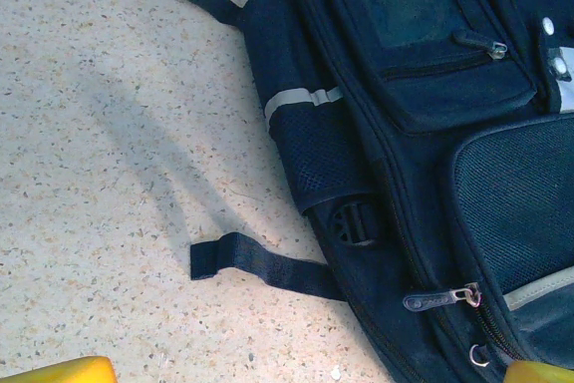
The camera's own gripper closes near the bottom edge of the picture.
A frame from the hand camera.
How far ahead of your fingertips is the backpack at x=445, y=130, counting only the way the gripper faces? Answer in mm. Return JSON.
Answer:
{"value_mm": 194}
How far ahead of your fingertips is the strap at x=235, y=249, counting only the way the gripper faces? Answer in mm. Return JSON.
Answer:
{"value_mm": 150}
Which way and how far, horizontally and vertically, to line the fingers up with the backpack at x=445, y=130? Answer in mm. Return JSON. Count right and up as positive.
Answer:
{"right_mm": 89, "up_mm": 21}
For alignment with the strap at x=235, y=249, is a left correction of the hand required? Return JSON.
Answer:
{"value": true}
